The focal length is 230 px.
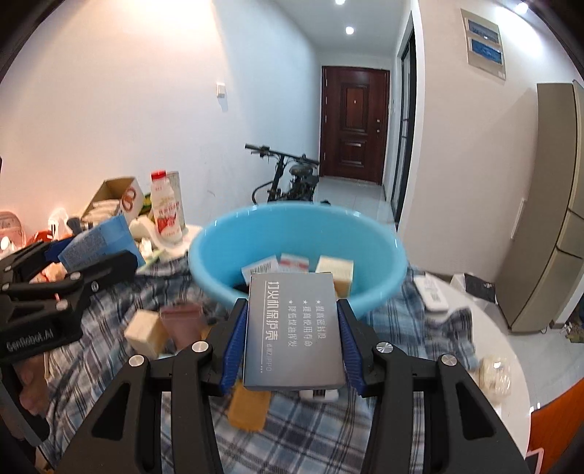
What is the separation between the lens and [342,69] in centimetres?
287.5

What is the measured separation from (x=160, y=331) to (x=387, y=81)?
416.0 cm

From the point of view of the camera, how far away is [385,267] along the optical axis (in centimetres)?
28.7

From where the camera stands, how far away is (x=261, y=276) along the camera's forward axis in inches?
4.74

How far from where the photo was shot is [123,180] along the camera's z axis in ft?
1.59

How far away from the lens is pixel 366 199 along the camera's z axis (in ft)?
9.97

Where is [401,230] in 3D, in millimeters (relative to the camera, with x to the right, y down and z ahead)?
(827, -113, 1545)

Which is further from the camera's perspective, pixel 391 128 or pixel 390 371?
pixel 391 128

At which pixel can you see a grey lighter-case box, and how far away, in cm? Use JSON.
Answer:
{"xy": [294, 330], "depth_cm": 10.0}

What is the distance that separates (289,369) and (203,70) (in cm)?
143.1

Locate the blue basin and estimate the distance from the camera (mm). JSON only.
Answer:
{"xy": [219, 263], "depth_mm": 337}

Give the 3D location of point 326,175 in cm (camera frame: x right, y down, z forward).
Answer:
(63.4, -129.8, 397.9)

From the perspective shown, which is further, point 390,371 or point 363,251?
point 363,251

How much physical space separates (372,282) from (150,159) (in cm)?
103.8

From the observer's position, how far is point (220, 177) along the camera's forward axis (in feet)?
4.51

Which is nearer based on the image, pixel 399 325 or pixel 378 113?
pixel 399 325

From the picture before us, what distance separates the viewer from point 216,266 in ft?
1.05

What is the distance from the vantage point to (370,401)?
208 mm

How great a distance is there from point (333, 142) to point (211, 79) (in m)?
2.98
